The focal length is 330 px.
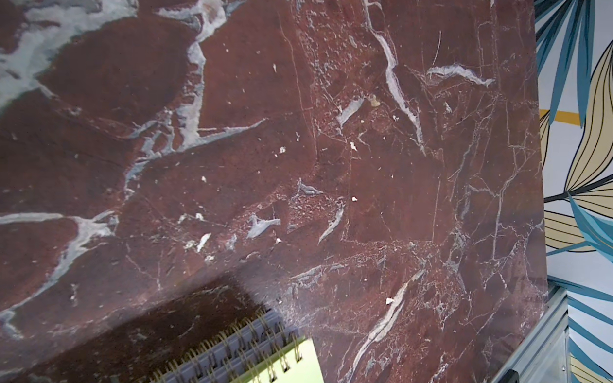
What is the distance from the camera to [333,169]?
258 millimetres

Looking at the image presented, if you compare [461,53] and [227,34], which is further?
[461,53]

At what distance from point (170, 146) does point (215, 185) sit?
3.2 centimetres

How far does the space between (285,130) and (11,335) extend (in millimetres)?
176

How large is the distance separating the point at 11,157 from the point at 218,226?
0.324 ft

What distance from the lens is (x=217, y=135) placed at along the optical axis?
8.22 inches

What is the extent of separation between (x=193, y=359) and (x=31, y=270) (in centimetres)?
8.7

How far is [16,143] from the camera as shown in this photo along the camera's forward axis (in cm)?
16.1

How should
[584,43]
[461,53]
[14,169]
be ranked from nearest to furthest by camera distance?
1. [14,169]
2. [461,53]
3. [584,43]

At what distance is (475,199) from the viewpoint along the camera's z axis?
37.1 centimetres

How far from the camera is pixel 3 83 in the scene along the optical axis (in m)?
0.16

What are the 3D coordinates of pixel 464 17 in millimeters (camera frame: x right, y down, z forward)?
(168, -173, 345)

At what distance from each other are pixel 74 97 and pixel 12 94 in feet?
0.07

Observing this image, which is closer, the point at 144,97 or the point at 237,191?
the point at 144,97

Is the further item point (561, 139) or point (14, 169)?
point (561, 139)

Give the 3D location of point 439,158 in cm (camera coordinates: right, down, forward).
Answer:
(13.8, -3.1, 33.0)

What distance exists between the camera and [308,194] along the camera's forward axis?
9.68 inches

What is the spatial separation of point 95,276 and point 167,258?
0.04 meters

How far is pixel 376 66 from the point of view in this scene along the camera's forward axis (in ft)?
0.92

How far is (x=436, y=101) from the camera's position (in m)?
0.33

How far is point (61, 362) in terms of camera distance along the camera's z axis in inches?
6.65

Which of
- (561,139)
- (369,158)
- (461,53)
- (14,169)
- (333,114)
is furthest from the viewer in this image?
(561,139)

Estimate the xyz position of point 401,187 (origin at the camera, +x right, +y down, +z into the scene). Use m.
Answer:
(0.090, -0.003, 0.301)
